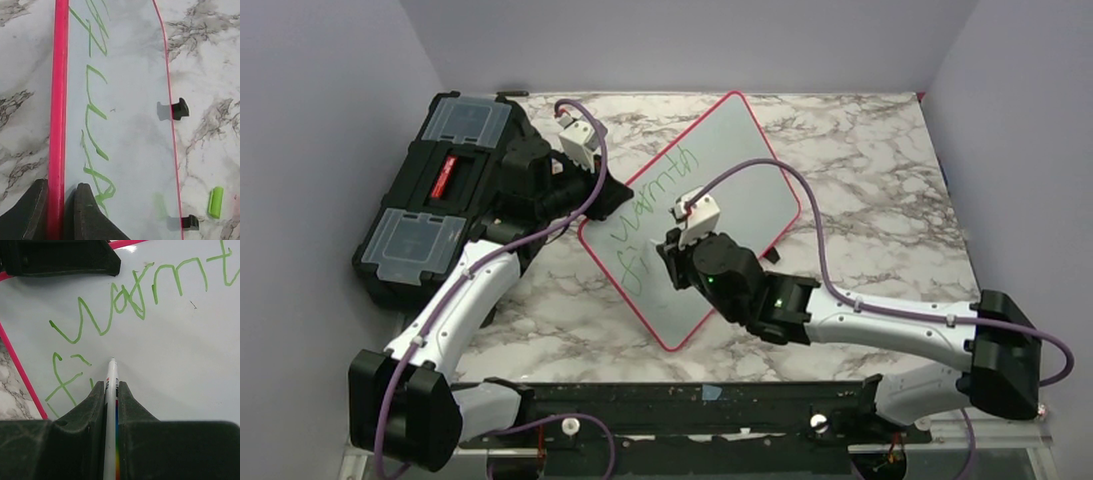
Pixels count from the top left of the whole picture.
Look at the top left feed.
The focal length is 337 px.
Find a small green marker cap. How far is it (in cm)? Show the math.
Pixel: (214, 201)
Endpoints: (213, 218), (216, 187)
Size in the image = sqrt((216 - 213)^2 + (218 - 187)^2) = 31 px
True size ≈ 4.2 cm
Depth = focal length * true size / size in the image = 337 * 4.2 / 31 = 45.7 cm
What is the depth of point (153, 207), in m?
0.274
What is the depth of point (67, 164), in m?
0.142
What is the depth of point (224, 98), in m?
0.502
